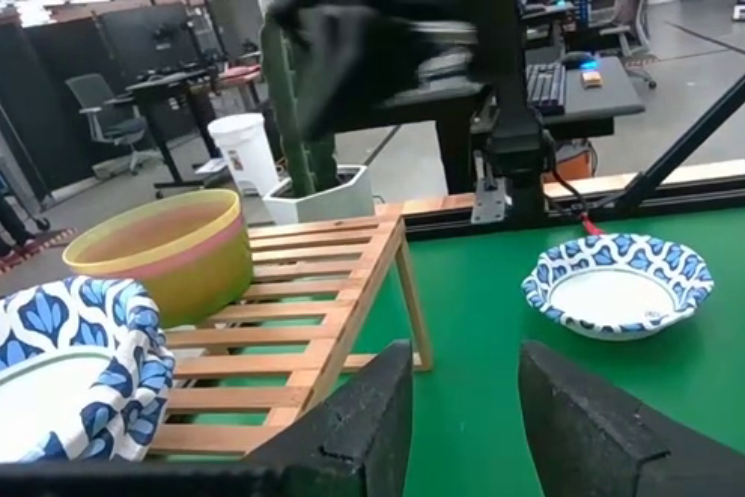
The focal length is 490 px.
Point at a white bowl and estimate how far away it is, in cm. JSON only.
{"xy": [617, 285], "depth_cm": 54.5}
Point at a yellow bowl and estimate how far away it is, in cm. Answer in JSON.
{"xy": [172, 246], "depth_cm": 30.1}
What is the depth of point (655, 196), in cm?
70.8
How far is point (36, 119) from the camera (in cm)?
454.7
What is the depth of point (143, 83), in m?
4.219
